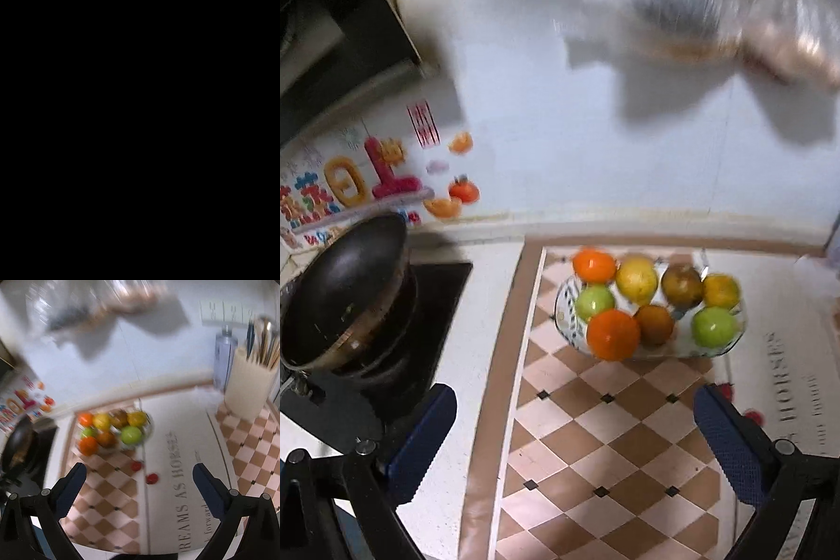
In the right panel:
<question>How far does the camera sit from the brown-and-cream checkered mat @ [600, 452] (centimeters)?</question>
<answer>~28.9 centimeters</answer>
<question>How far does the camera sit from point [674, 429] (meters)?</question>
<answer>~0.290 meters</answer>
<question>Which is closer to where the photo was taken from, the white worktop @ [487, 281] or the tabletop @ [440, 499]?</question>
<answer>The tabletop</answer>
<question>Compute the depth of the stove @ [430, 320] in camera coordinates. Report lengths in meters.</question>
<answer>~0.446 meters</answer>
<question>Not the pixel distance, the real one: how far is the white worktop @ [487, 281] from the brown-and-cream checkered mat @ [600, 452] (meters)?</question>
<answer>~0.327 meters</answer>
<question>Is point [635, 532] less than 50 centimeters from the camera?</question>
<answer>Yes</answer>
